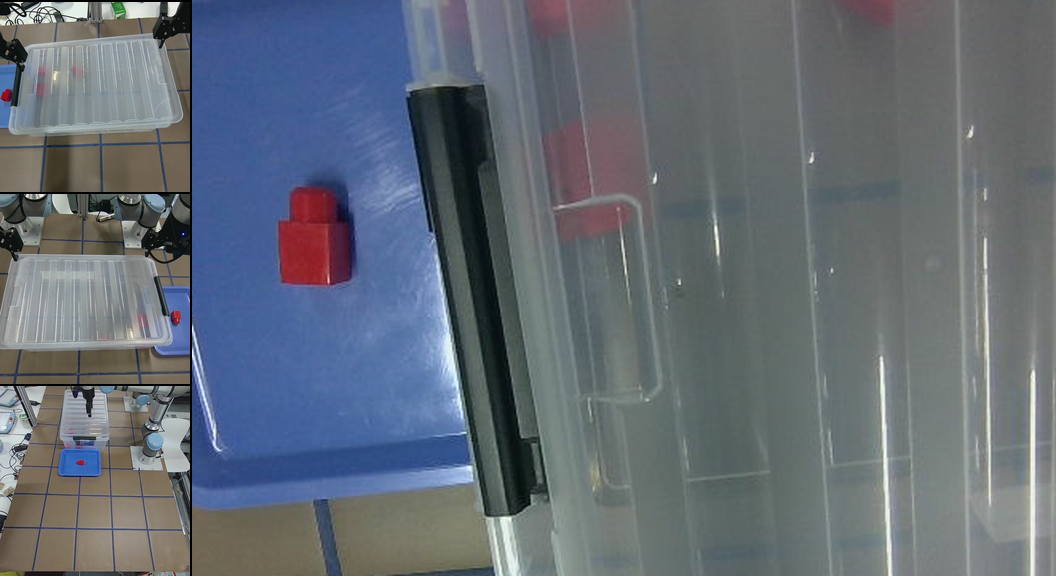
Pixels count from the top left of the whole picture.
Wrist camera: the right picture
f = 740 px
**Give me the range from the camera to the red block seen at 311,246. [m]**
0.442 meters.

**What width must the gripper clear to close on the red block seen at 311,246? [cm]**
4.1 centimeters.

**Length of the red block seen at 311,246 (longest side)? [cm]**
6.0 centimeters.

